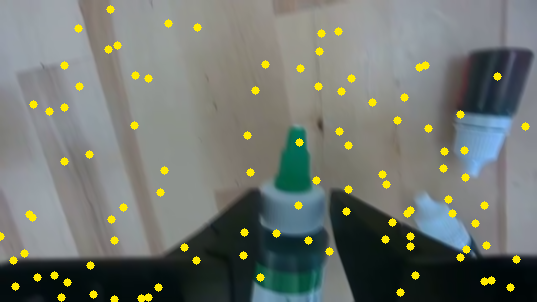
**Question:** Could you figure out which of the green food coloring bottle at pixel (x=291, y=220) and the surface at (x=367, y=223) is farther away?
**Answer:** the green food coloring bottle at pixel (x=291, y=220)

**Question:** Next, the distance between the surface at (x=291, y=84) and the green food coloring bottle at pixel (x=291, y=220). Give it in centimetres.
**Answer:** 5.9 cm

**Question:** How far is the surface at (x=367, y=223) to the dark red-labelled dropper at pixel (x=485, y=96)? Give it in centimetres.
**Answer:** 7.2 cm

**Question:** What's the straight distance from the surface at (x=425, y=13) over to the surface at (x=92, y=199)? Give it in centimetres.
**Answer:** 18.1 cm

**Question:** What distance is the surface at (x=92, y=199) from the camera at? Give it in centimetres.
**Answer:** 14.5 cm

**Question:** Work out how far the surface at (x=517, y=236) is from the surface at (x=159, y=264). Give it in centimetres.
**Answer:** 15.8 cm

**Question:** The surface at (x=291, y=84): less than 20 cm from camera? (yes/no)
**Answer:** yes

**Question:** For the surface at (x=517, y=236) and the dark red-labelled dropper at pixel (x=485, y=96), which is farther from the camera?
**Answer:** the surface at (x=517, y=236)

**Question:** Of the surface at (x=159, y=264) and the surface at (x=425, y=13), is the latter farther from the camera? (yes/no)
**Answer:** yes

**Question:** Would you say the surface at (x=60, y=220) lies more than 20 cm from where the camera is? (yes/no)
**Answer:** no

